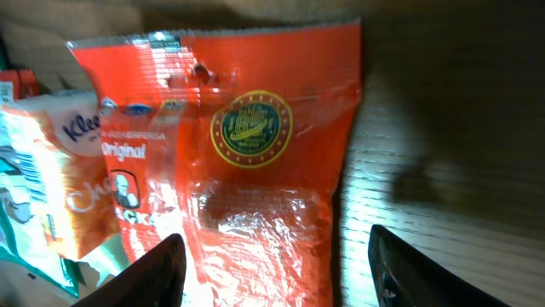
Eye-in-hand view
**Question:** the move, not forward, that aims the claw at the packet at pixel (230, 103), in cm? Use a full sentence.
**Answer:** Relative to where the gripper currently aims, the packet at pixel (230, 103) lies 1.4 cm to the left and 4.5 cm up.

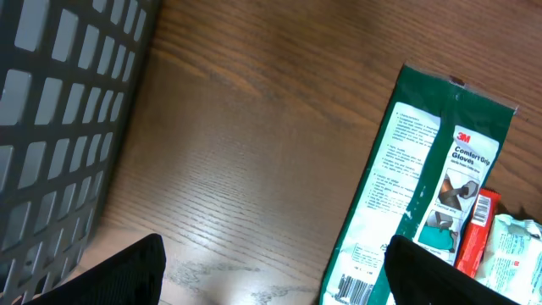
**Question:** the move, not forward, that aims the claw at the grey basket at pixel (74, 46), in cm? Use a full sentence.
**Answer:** Relative to where the gripper currently aims, the grey basket lies 11.1 cm to the left and 5.9 cm up.

